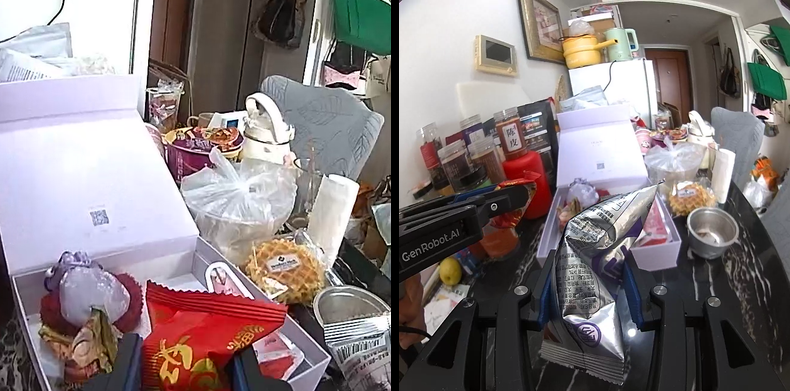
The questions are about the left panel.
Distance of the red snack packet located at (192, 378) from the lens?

Around 97 mm

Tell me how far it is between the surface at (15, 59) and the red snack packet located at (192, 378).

Around 613 mm

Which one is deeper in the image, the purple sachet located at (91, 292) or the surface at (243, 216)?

The surface at (243, 216)

